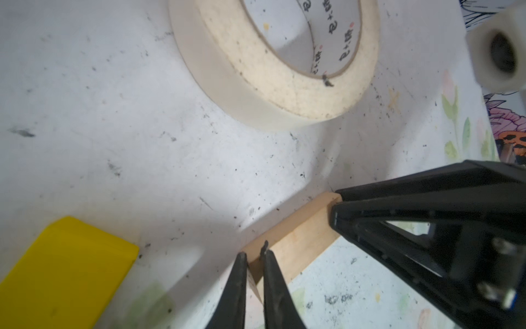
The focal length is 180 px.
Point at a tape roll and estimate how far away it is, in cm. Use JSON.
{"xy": [234, 44], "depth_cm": 7.0}
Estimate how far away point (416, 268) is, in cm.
9.7
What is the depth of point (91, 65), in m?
0.078
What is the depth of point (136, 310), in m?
0.083
